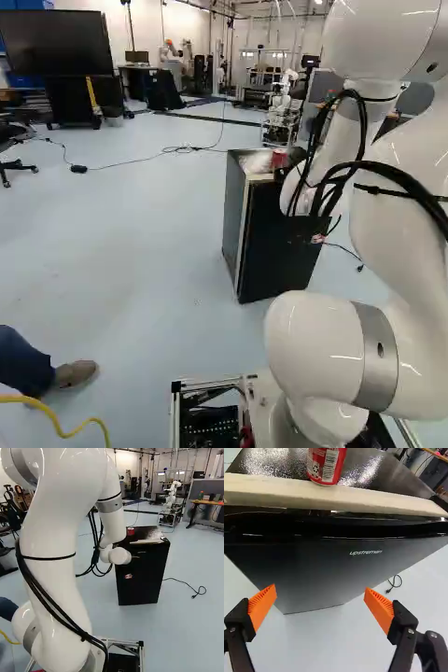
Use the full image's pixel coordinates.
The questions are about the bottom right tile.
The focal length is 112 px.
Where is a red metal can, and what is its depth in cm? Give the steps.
Location: (325, 464)
Edge pixels: (307, 466), (342, 466)
Size in pixels = 342 - 307 = 35 px
True size ~ 5.4 cm
Distance from the camera = focal length * true size / size in pixels = 112 * 5.4 / 35 = 17.3 cm
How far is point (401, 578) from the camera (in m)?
1.168
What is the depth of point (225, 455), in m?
1.731
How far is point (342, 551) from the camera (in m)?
0.218
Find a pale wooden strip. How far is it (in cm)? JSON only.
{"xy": [275, 492], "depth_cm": 15.9}
